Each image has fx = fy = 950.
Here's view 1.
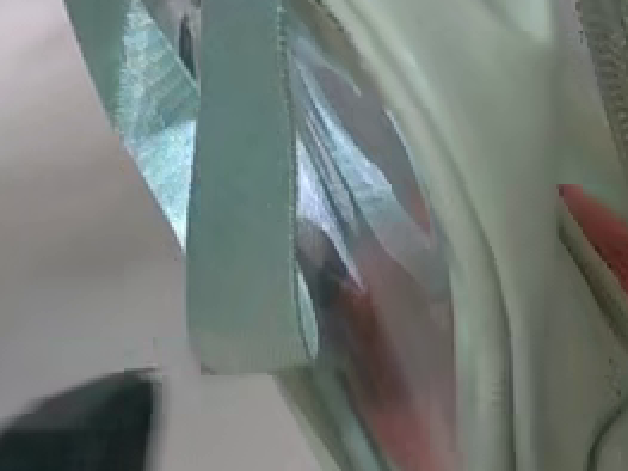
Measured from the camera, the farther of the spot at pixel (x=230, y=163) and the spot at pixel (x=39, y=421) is the spot at pixel (x=230, y=163).
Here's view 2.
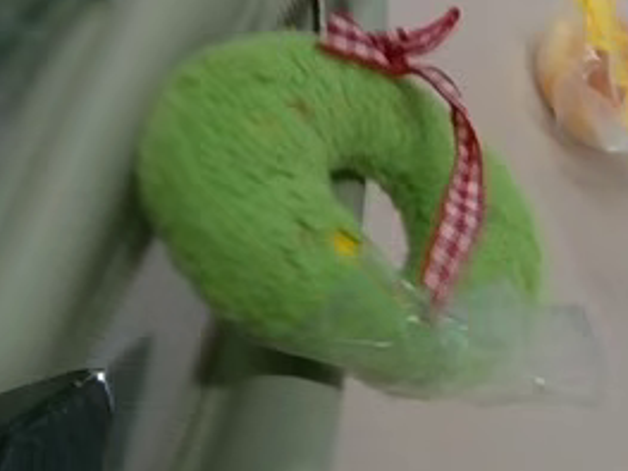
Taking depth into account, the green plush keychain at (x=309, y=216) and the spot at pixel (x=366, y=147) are 2.3cm apart.
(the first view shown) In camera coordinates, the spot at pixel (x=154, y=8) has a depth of 22.4cm.
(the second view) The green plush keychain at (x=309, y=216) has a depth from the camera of 13.5cm.
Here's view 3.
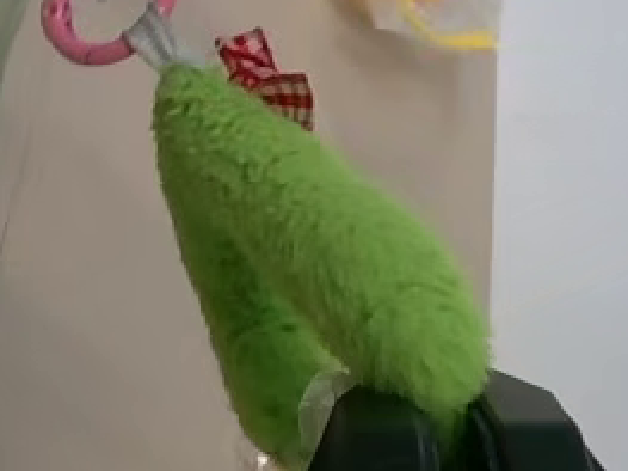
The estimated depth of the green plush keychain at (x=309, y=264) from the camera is 9.2cm.
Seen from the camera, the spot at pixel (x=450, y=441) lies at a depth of 8.0cm.
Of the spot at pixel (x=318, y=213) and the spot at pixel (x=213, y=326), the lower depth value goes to the spot at pixel (x=318, y=213).
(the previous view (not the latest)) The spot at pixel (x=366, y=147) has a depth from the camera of 15.3cm.
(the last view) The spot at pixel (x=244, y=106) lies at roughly 11.1cm from the camera.
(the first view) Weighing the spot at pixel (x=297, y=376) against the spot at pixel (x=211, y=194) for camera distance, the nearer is the spot at pixel (x=211, y=194).
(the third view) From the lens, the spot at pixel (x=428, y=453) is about 7.3cm away.
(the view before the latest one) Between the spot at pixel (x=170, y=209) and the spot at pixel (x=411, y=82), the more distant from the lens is the spot at pixel (x=411, y=82).
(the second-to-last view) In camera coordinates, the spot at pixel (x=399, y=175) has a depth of 15.8cm.
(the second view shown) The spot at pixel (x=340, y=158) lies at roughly 15.0cm from the camera.
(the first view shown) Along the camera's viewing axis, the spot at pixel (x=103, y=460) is 8.2cm out.
